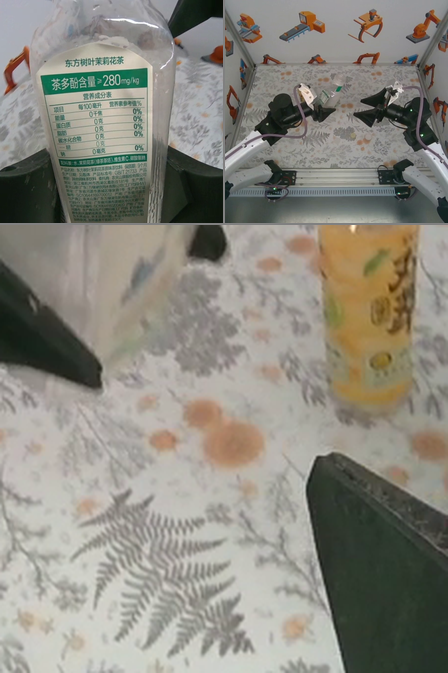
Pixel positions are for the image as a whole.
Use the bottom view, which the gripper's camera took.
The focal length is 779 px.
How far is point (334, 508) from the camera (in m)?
0.13
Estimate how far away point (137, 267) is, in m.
0.21
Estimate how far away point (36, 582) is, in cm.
55.4
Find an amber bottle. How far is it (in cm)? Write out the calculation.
Location: (368, 273)
Opposite edges: (320, 275), (417, 275)
Size in pixels = 417 - 320 = 97 px
Physical size ≈ 6.0 cm
Distance = focal length · physical size / size in pixels = 779 · 6.0 / 97 = 48.2 cm
